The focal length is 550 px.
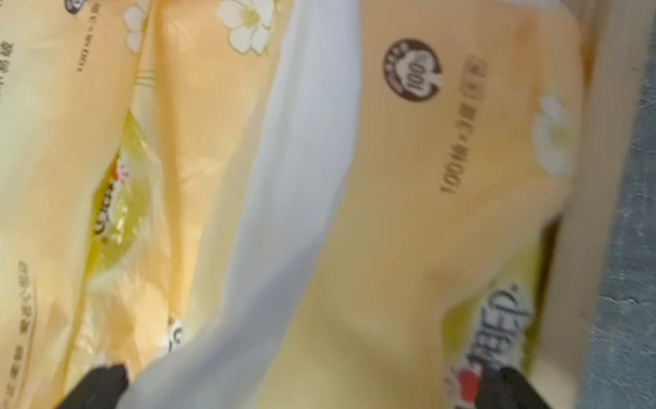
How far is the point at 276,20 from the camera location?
0.382 ft

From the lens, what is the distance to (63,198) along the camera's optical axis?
0.427 ft

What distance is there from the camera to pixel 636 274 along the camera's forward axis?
314 mm

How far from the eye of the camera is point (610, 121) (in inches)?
4.46

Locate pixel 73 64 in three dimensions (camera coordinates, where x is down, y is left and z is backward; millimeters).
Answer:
(-32, 63, -130)

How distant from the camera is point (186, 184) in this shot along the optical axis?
4.71 inches

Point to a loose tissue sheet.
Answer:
[290, 166]

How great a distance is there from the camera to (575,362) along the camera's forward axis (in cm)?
12.2

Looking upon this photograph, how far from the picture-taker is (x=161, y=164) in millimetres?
123

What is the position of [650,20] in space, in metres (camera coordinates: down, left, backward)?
(-0.034, -0.064, -0.108)

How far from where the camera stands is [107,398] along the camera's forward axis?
0.310 ft
